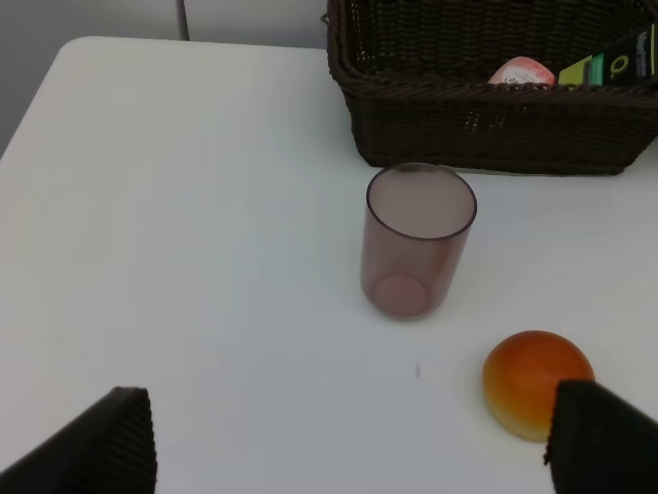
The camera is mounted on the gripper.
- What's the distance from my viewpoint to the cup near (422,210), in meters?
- About 0.44 m from the camera.
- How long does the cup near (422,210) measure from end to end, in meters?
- Approximately 0.11 m.
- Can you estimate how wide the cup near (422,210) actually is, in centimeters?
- About 6 cm, judging by the image.
